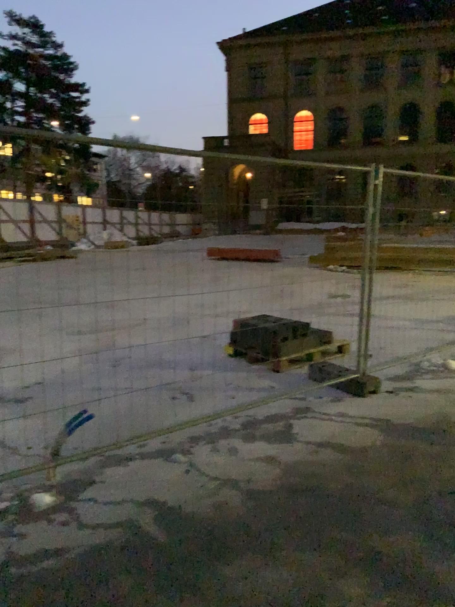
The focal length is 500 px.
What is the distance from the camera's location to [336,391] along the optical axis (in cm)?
448

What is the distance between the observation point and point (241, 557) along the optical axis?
7.56ft

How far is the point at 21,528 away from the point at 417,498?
2.10 metres

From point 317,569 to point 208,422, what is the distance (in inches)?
65.5

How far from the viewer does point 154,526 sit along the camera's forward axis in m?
2.51

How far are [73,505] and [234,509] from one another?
86 cm

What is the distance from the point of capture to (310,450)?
337 cm

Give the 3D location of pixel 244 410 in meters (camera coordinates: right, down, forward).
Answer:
(0.14, 0.91, 4.03)

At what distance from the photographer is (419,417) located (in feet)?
12.9

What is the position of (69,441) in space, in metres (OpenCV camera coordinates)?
(-1.07, 0.98, 3.41)

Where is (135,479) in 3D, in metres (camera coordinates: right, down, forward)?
(-0.54, 1.07, 2.95)

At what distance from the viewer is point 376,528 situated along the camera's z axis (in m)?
2.53

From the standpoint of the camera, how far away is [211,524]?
2541 millimetres

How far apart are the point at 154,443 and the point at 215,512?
889mm

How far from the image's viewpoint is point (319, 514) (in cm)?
264

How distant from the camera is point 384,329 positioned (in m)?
4.92
